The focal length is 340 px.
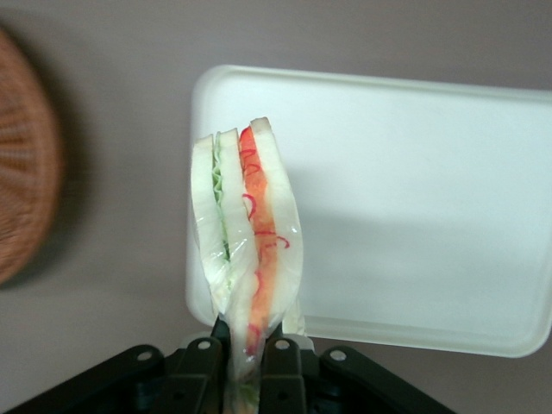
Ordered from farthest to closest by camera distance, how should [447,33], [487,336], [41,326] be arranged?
[41,326] > [487,336] > [447,33]

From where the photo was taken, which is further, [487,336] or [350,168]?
[487,336]

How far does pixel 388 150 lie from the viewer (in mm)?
327

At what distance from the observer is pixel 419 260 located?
346 mm

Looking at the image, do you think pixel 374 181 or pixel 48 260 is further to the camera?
pixel 48 260

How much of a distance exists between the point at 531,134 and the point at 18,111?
0.492 m

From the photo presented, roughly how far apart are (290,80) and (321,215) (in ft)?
0.443

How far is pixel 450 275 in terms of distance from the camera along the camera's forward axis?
1.138 ft

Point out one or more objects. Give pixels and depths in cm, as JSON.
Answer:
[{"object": "reddish-brown wicker basket", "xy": [22, 198], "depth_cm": 33.9}, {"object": "cream-white tray", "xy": [414, 198], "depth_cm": 33.4}, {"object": "sandwich", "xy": [246, 233], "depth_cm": 14.7}]

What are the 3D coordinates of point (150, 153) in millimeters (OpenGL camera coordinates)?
(-130, 60, -340)

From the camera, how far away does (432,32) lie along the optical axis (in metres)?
0.307

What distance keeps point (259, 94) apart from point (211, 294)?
23.5 cm

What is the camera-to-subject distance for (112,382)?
0.315ft

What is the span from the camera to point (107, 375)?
0.099 meters

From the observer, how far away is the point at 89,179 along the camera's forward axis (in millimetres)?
347

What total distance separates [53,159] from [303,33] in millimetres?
253

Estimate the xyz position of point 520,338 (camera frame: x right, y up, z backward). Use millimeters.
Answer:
(259, -136, -356)

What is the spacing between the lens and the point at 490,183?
0.327 metres
